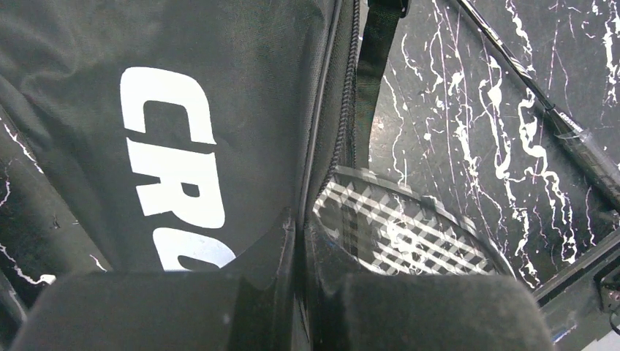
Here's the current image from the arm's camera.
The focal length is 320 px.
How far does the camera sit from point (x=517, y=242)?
The z-distance from the camera to point (x=517, y=242) is 351 millimeters.
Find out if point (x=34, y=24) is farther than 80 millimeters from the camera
yep
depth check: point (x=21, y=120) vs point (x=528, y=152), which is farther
In terms of distance to the camera, between point (x=21, y=120) and point (x=528, y=152) the larger belongs to point (x=528, y=152).
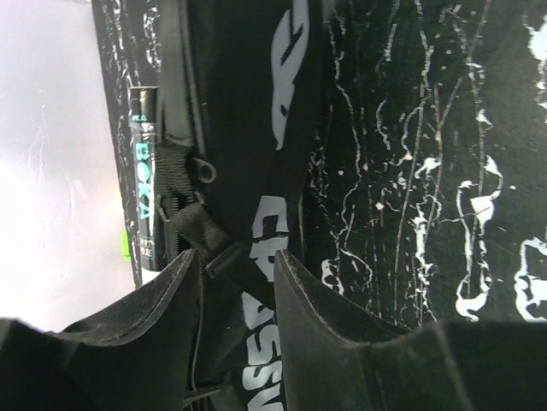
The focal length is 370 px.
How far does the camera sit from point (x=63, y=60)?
The z-distance from the camera to point (x=63, y=60) is 735 millimeters.
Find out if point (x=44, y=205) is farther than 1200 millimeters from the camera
nope
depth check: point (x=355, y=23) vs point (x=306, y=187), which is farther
In terms of distance to the camera, between point (x=355, y=23) and point (x=306, y=187) the larger belongs to point (x=306, y=187).
